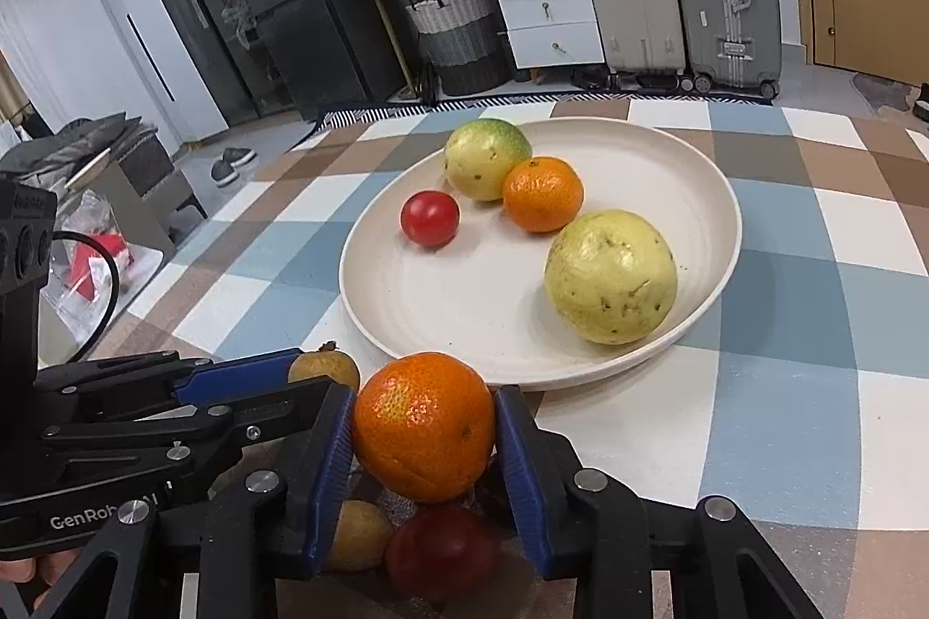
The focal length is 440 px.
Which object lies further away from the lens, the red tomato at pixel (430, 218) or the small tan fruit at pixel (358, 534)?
The red tomato
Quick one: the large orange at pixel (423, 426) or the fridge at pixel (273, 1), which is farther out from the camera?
The fridge
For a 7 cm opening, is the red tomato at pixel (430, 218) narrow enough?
Yes
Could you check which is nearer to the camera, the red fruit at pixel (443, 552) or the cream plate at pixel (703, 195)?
The red fruit
